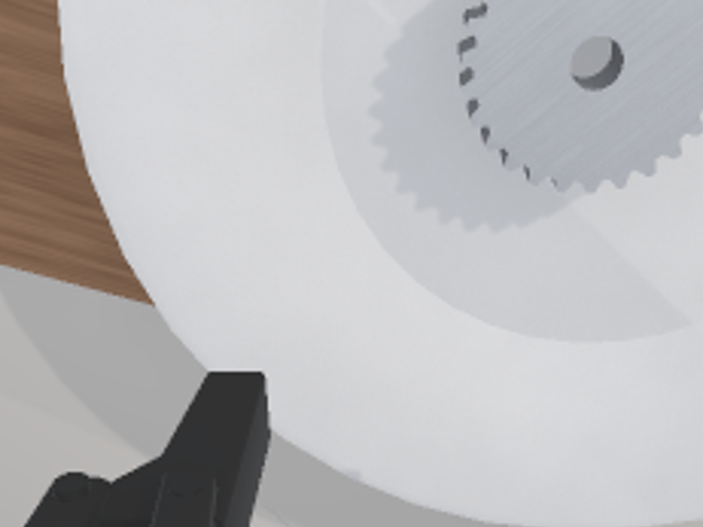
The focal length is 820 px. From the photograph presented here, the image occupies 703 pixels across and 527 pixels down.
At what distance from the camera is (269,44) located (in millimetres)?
173

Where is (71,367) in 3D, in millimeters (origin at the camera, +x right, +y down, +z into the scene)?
(-75, 28, 222)

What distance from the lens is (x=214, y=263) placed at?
0.609 ft

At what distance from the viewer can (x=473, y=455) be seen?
0.204 m

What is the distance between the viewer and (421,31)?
17.4 cm

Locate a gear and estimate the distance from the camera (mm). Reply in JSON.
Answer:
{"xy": [573, 4], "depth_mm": 159}

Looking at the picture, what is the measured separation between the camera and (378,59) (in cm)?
17.6

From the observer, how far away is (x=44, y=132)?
19.3 centimetres

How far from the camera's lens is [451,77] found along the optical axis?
0.177m

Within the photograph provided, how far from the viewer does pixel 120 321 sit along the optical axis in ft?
0.706
